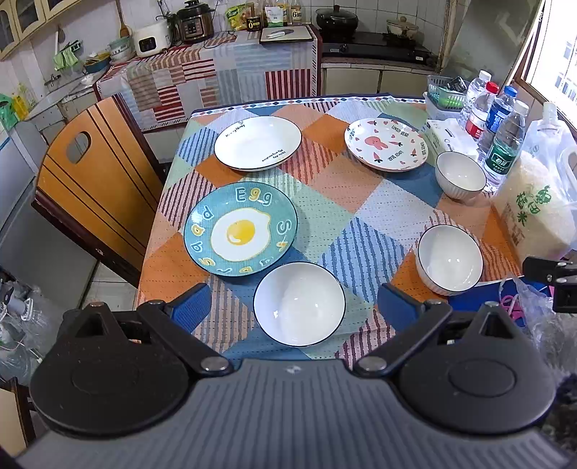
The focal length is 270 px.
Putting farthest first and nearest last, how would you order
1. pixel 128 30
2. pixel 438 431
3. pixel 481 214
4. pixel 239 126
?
pixel 128 30, pixel 239 126, pixel 481 214, pixel 438 431

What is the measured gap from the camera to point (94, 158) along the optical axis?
1.754 ft

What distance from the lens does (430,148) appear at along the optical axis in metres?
0.596

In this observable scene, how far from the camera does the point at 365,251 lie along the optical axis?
1.442 ft

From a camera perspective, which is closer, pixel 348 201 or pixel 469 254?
pixel 469 254

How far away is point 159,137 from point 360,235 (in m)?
1.583

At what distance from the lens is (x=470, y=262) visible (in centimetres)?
36.9

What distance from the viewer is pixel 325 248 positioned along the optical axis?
450 mm

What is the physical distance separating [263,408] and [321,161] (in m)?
0.565

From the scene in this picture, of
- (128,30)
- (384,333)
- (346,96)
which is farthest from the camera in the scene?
(128,30)

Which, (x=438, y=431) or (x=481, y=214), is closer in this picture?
(x=438, y=431)

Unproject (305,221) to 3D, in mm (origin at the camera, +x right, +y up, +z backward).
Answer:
(25, 1, -486)

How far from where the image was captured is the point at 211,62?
1.224 m

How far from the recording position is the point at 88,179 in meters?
0.513

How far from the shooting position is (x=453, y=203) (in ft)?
1.604

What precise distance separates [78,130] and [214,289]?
52.4 cm

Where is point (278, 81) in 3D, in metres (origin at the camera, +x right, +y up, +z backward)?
(-0.075, 0.780, -1.355)

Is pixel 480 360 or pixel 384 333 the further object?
pixel 384 333

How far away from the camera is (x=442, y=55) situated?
104.8cm

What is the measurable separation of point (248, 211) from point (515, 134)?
563 mm

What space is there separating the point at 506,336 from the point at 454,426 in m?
0.049

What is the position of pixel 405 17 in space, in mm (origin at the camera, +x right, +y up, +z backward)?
(792, 1423, -1343)

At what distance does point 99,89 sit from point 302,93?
1.262 metres
